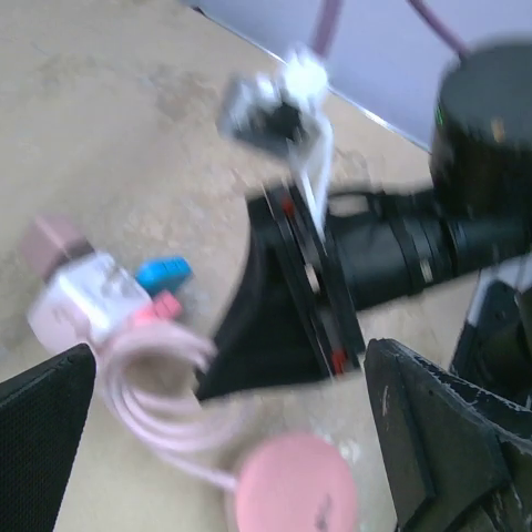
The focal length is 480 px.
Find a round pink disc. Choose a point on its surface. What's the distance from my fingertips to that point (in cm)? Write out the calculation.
Where the fingertips would meet: pixel (236, 348), depth ~ 14.8 cm
Round pink disc: pixel (295, 490), depth ~ 34.3 cm
Forward = object depth - fingertip depth = 34.3 - 14.8 = 19.5 cm
Right of the fingertips ~ 3.2 cm
Down from the fingertips ~ 13.5 cm
Total distance = sqrt(forward**2 + right**2 + down**2) = sqrt(19.5**2 + 3.2**2 + 13.5**2) = 23.9 cm
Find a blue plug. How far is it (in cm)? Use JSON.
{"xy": [165, 272], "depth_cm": 37.3}
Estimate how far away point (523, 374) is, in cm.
42.3
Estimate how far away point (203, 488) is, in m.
0.374
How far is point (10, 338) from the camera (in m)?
0.388
